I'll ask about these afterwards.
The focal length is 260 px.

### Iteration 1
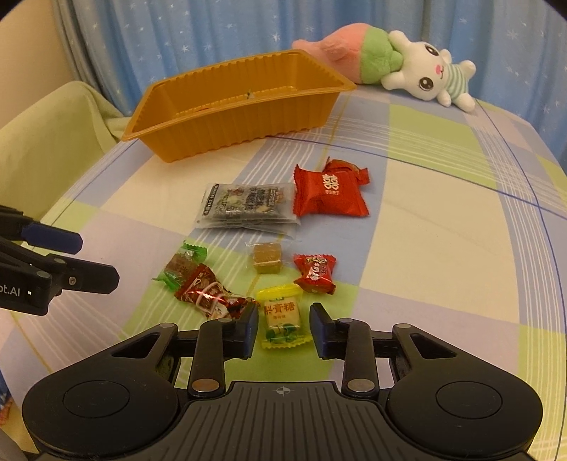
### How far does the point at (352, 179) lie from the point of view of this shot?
The point at (352, 179) sits about 230 millimeters away.

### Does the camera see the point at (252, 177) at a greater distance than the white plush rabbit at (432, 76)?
No.

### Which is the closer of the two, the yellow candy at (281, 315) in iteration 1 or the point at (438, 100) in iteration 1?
The yellow candy at (281, 315) in iteration 1 is the nearer one.

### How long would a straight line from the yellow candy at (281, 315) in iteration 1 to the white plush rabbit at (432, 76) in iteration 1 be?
Best guess: 470 millimeters.


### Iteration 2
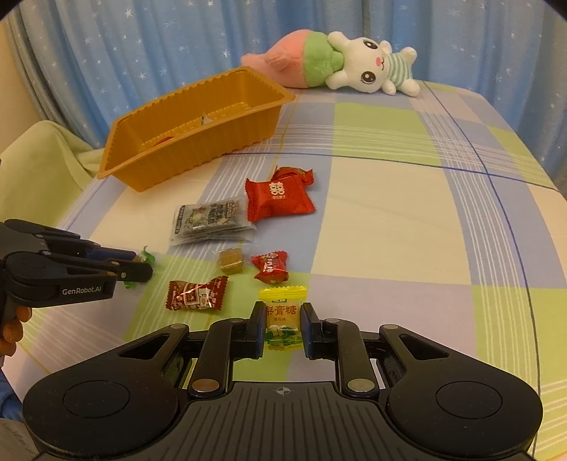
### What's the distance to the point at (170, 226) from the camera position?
About 280 millimeters.

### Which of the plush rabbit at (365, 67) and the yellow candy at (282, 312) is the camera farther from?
The plush rabbit, I'd say.

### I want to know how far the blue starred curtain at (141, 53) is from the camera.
624 millimeters or so.

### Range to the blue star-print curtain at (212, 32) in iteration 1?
Roughly 628 millimeters.

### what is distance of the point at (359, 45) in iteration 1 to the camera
Roughly 350 millimeters.

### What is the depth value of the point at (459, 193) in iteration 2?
The point at (459, 193) in iteration 2 sits about 258 millimeters away.

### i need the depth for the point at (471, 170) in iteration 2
279 millimeters, roughly.

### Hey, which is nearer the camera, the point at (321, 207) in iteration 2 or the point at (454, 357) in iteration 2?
The point at (454, 357) in iteration 2 is closer.

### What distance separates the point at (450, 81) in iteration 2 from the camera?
The camera is 512 millimeters from the point at (450, 81) in iteration 2.

